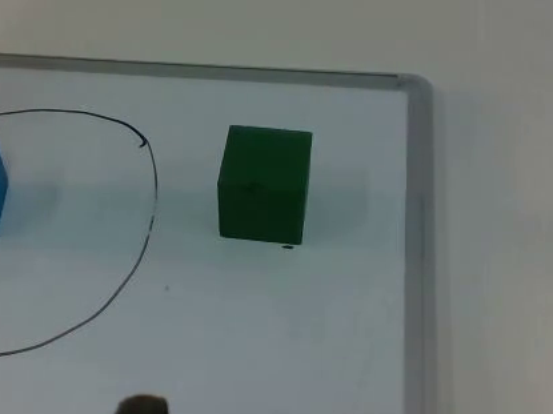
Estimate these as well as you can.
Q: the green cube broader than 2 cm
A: yes
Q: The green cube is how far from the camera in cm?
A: about 45.1 cm
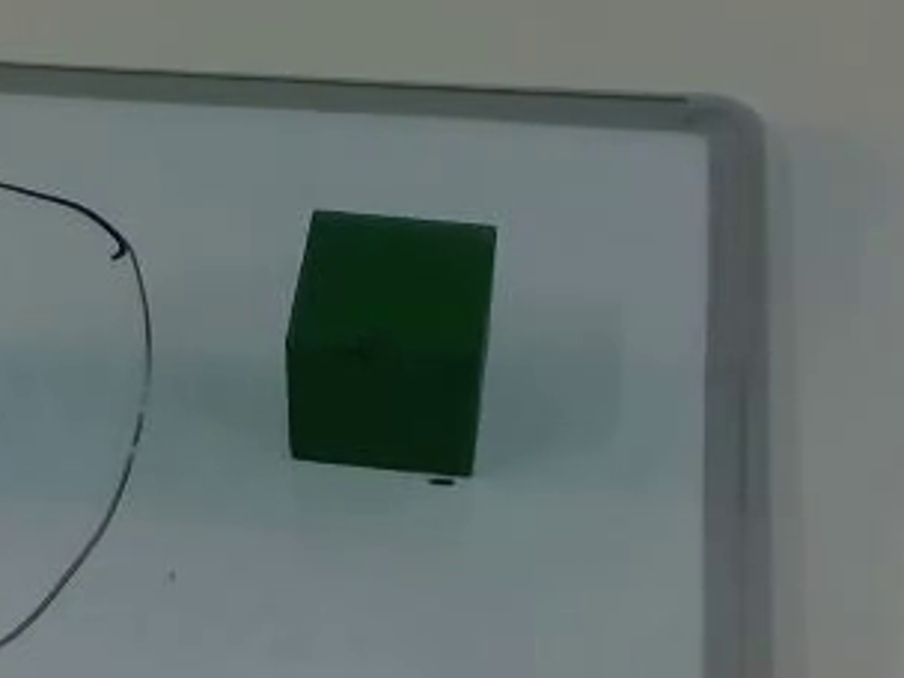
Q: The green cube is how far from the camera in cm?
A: about 45.1 cm
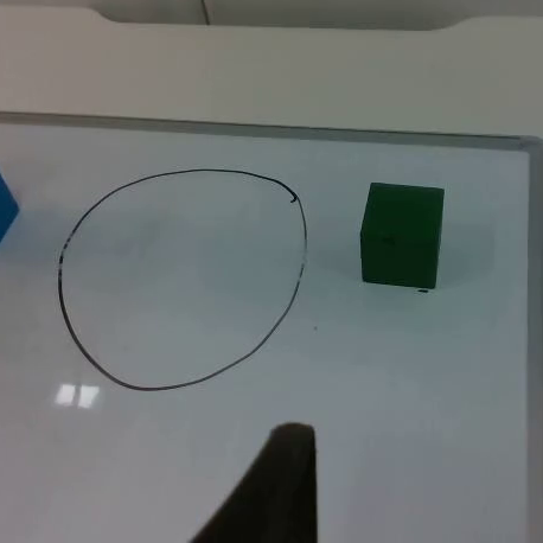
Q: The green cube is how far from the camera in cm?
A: about 45.1 cm
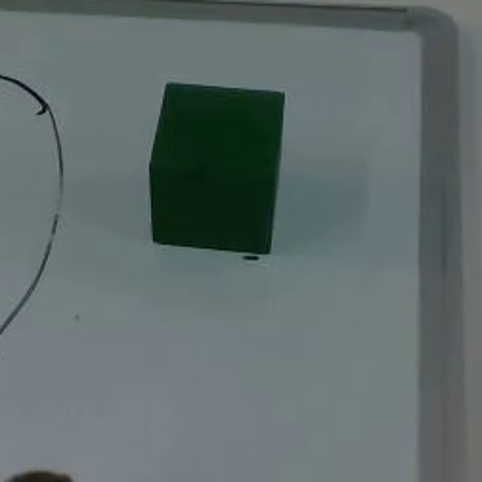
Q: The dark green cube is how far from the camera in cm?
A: about 45.1 cm
